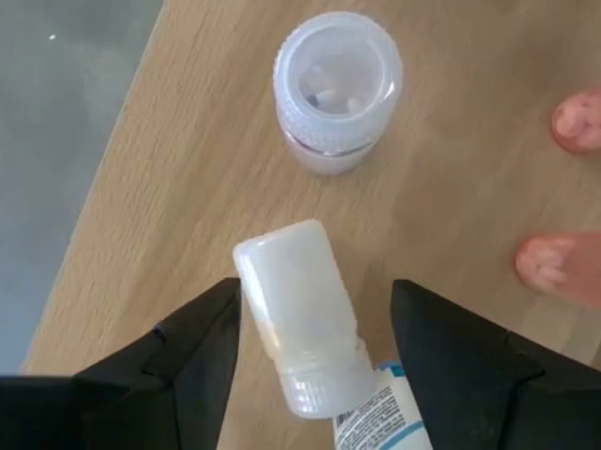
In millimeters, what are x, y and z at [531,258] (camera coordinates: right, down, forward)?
(81, 12, 144)

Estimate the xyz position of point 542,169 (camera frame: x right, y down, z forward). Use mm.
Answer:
(89, -20, 151)

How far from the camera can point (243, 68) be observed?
0.157 metres

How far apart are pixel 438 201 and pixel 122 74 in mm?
1230

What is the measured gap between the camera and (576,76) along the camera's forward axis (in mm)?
149

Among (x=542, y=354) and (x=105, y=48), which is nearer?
(x=542, y=354)

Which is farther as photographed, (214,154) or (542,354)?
(214,154)

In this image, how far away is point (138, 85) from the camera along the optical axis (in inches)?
6.34

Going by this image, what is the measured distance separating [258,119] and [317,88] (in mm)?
59

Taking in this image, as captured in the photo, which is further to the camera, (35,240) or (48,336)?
(35,240)

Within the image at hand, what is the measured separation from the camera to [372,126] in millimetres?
98

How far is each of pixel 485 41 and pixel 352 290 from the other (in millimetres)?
105

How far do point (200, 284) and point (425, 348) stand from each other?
9.7 centimetres

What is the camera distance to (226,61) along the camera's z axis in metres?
0.158

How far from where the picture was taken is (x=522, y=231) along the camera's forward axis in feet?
0.499

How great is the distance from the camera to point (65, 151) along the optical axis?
1168 mm

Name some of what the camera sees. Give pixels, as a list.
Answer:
- white bottle [297, 318]
- clear capless bottle [334, 88]

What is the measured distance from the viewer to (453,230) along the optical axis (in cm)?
15.4
